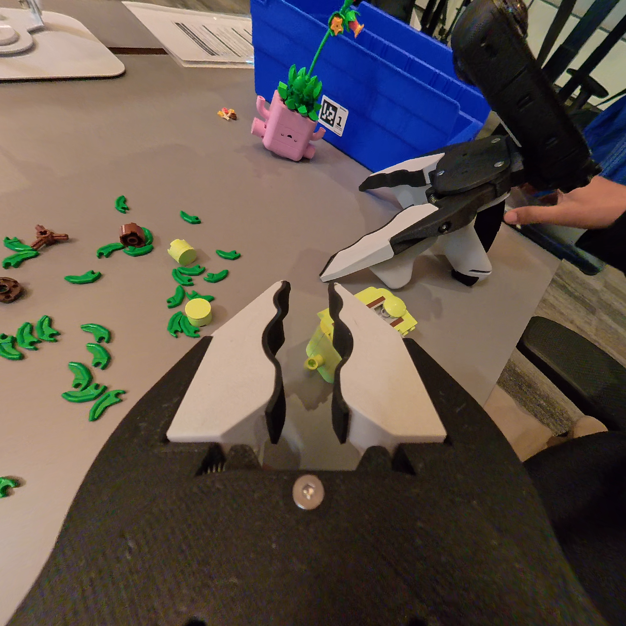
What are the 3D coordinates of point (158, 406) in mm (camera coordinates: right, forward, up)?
(-41, 71, -25)

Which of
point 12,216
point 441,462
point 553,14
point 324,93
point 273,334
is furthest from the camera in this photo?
point 553,14

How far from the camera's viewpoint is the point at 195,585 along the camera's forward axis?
4.0 centimetres

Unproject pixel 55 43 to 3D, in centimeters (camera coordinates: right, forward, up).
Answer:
(-30.2, 30.8, 31.6)

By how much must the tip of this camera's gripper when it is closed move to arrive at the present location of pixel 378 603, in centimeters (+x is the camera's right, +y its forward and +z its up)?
(1.0, -11.5, -5.7)

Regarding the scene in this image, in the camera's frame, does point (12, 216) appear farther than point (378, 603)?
Yes

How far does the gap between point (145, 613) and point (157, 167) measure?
309mm

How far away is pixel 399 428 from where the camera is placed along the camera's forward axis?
0.07 meters

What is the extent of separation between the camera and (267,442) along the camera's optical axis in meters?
0.16

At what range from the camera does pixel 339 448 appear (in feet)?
0.54

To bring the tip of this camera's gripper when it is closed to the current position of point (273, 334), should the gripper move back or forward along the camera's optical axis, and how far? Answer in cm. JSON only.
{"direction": "back", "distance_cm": 5.2}

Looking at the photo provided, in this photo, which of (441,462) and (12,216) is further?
(12,216)

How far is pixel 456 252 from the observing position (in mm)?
243

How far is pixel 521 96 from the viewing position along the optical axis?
0.15 metres

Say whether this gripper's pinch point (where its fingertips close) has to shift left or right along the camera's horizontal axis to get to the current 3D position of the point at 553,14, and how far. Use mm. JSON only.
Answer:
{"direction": "right", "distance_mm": 3556}

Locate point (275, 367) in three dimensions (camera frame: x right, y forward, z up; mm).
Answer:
(-12, 82, -17)

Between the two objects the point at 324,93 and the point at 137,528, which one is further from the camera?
the point at 324,93

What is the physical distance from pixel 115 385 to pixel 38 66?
37.4 cm

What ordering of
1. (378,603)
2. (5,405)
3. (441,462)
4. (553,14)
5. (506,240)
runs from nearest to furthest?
(378,603) < (441,462) < (5,405) < (506,240) < (553,14)

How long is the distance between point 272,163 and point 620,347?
2064 millimetres

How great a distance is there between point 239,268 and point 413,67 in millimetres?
446

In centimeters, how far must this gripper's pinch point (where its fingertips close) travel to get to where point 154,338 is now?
10.9

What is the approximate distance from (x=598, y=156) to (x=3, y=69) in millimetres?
1977

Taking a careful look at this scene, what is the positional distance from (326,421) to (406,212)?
0.545ft

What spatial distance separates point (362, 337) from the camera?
95 millimetres

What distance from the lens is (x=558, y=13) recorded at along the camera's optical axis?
0.92m

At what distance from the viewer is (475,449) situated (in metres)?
0.06
